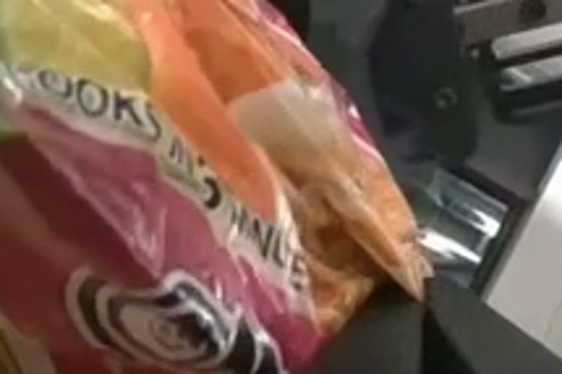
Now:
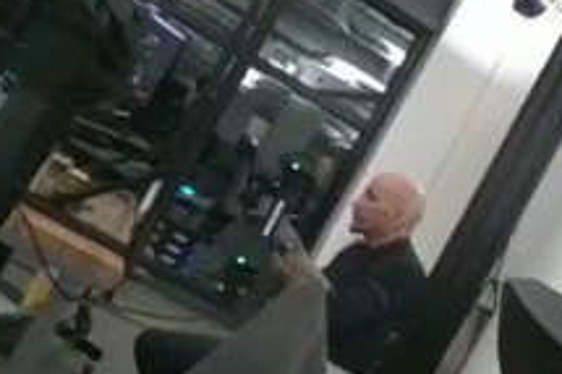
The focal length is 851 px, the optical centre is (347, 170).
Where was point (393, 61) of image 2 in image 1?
[487, 232]
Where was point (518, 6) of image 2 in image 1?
out of view
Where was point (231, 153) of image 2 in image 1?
hidden
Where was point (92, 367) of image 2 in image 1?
out of view
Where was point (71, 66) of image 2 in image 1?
moved
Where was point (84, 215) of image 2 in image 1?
out of view
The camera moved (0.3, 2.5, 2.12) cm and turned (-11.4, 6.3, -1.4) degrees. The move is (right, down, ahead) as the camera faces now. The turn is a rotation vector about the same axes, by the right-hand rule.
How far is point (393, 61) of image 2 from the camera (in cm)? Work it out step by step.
In image 1: (487, 232)
Lens distortion: small
Without the rotation = (487, 232) rotated by (11.4, -6.3, 1.4) degrees = (393, 64)
Shift in y = 64 - 61 = 3 px, too small to triangulate
Depth by eye ≈ 515.7 cm
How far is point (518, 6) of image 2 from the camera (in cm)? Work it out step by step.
In image 1: out of view, so can't triangulate
Depth by eye ≈ 487.4 cm
